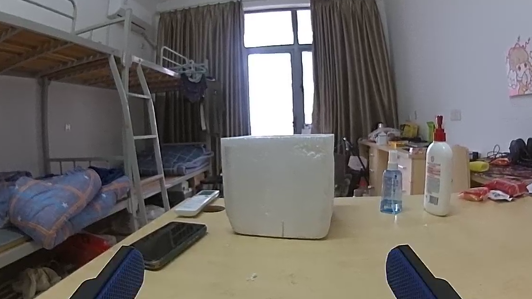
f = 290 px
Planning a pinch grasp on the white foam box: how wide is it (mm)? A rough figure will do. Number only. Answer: 177
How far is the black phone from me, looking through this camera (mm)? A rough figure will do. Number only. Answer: 408
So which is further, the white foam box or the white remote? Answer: white remote
